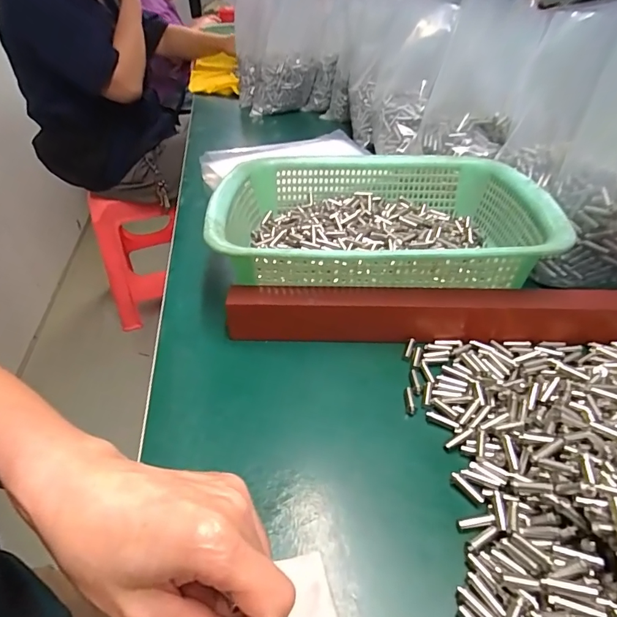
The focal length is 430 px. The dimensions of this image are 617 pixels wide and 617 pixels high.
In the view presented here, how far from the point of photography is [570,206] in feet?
1.223

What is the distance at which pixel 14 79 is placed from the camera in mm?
1077

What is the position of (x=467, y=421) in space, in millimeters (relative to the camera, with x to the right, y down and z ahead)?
(106, 75, 283)

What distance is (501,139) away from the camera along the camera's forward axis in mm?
508

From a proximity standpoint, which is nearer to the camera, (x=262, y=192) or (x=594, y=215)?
(x=594, y=215)

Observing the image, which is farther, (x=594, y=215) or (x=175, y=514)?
(x=594, y=215)

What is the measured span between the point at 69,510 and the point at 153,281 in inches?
54.57

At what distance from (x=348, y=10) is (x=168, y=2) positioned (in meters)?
1.545

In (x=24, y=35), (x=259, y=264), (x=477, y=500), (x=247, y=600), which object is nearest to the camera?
(x=247, y=600)

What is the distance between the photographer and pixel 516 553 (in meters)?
0.208

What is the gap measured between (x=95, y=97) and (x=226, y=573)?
3.831 ft

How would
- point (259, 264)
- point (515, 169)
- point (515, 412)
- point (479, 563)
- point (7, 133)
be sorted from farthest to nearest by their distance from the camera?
point (7, 133), point (515, 169), point (259, 264), point (515, 412), point (479, 563)

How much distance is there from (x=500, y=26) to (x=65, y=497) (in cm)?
61.6

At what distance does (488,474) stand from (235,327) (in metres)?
0.206

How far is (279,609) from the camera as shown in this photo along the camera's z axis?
0.164m

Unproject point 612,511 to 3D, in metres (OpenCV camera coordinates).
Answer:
(0.141, 0.094, 0.198)

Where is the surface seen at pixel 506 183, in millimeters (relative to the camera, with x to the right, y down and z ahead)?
(202, -128, 435)

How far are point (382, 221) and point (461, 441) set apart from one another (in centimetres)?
26.2

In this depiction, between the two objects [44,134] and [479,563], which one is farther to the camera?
[44,134]

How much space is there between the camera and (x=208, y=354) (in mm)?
342

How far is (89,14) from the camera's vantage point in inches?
39.20

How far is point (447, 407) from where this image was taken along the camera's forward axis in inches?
11.44

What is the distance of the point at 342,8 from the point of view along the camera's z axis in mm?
823
